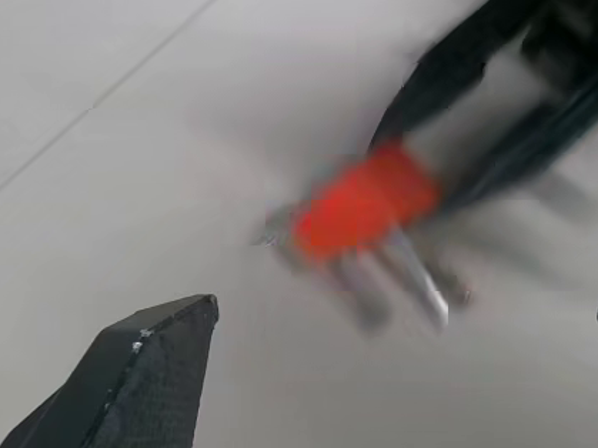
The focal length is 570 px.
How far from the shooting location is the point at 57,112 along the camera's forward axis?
253 mm

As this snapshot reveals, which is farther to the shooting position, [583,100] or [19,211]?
[19,211]

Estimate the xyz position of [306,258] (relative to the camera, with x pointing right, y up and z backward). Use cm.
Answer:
(0.3, -1.2, -19.2)

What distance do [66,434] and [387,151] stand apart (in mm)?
157

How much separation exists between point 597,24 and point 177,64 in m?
0.172

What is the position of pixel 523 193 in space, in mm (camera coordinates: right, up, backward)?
(78, 11, -191)

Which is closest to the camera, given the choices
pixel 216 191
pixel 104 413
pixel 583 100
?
pixel 104 413

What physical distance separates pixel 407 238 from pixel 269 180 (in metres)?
0.057

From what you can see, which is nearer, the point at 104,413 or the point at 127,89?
the point at 104,413

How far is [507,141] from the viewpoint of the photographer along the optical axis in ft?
0.591

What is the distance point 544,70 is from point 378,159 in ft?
0.237

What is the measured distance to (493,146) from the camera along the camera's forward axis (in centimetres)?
18.4

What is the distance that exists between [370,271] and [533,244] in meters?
0.055

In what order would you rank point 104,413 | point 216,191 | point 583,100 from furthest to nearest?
point 216,191 → point 583,100 → point 104,413

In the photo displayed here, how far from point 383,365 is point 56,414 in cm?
11.9

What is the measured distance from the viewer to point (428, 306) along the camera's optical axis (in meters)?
0.176

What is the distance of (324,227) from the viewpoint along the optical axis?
0.635 feet

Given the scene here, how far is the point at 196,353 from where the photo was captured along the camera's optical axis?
0.091m

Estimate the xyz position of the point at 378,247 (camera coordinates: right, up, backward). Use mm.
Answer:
(27, -8, -189)

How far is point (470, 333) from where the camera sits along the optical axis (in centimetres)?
16.9

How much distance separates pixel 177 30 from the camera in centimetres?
27.3

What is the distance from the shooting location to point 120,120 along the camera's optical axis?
0.805ft

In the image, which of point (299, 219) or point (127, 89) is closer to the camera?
point (299, 219)
